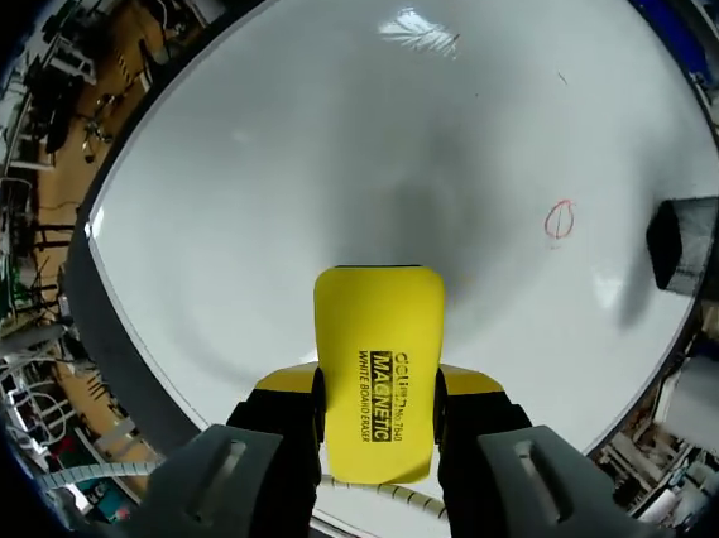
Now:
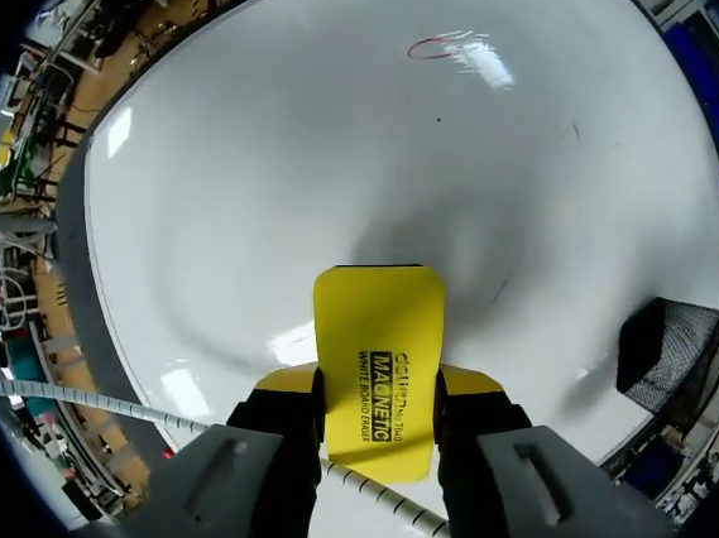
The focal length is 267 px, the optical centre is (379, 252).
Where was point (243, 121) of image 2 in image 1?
[282, 149]
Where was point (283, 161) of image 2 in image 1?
[345, 175]
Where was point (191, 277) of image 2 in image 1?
[279, 319]
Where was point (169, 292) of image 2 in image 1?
[255, 343]
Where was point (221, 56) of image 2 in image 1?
[220, 92]
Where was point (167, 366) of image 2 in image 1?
hidden
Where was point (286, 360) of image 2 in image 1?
hidden
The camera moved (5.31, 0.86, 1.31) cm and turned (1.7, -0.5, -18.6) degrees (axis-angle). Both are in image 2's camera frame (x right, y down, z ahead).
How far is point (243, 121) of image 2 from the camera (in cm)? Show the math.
Same point in image 1: (282, 149)
Lens distortion: too large to triangulate
Estimated depth ≈ 14.7 cm
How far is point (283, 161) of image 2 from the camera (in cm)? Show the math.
Same point in image 1: (345, 175)
Lens distortion: too large to triangulate
Estimated depth ≈ 14.6 cm
